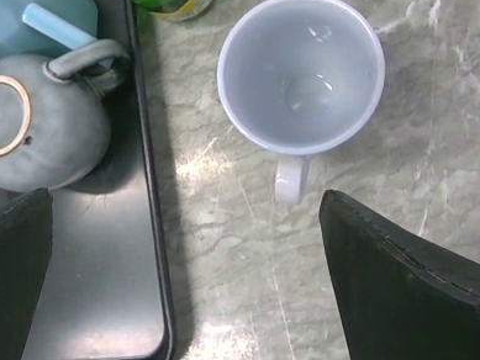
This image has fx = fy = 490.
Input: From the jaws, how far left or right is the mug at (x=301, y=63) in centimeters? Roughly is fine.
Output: 7 cm right
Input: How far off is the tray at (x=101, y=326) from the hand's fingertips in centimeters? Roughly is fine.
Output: 26 cm
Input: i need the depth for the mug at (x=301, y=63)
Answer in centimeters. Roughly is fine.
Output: 30 cm
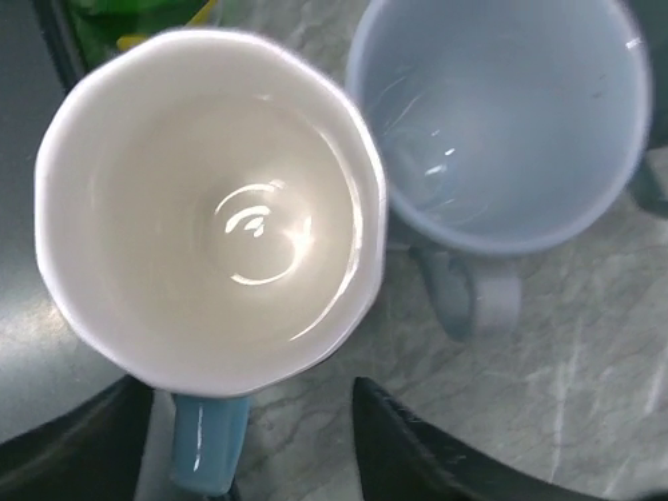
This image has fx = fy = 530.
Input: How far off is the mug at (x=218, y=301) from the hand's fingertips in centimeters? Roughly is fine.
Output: 3 cm
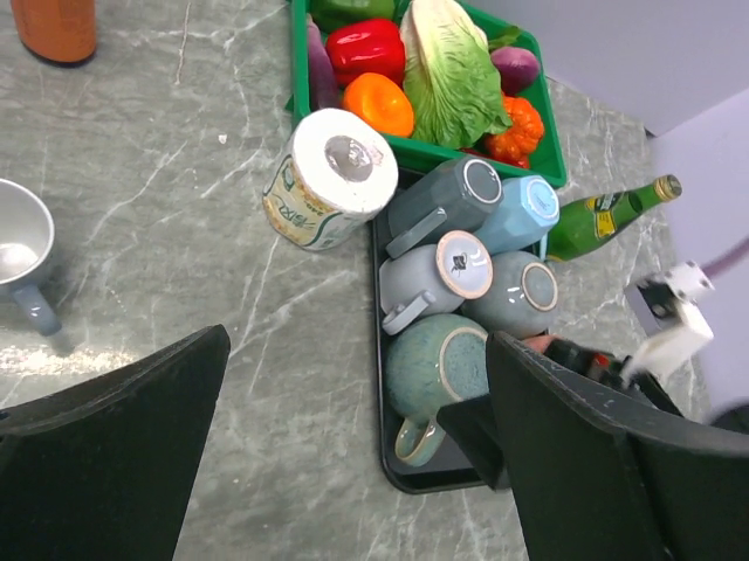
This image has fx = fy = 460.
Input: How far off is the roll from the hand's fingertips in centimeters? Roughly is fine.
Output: 26 cm
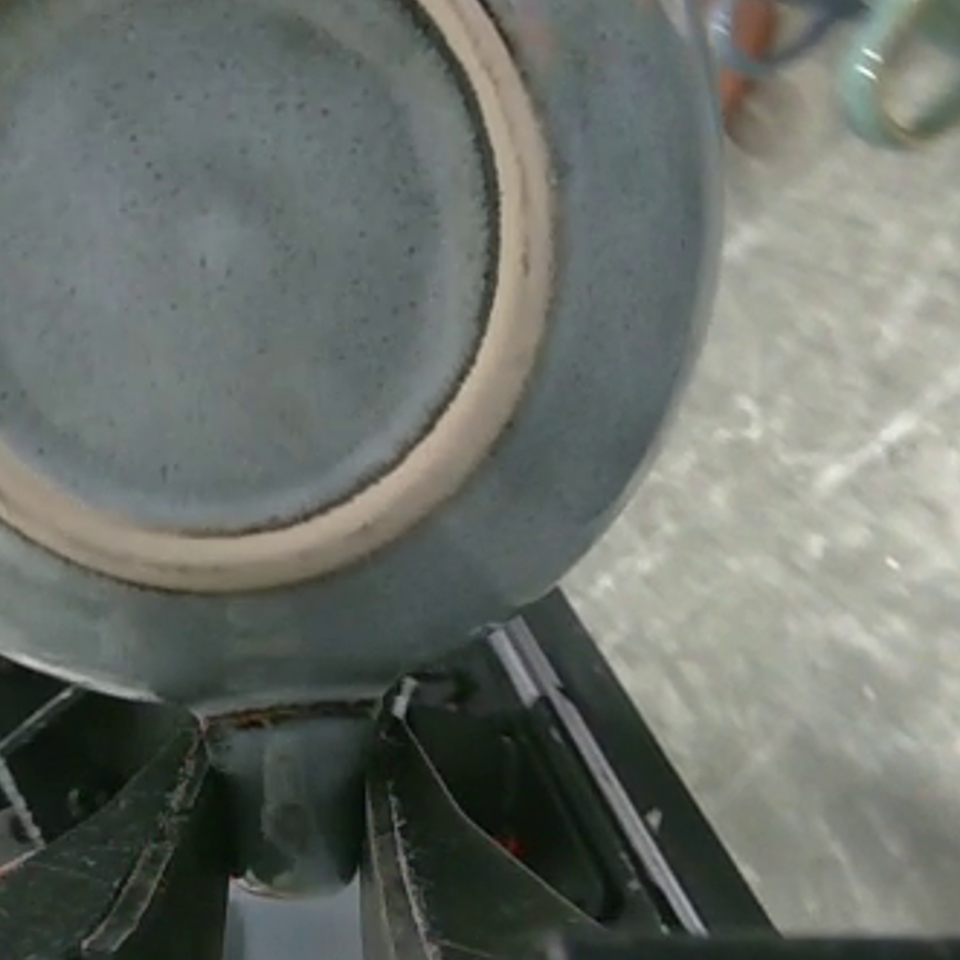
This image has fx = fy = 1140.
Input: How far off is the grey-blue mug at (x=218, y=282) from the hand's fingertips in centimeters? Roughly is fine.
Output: 6 cm
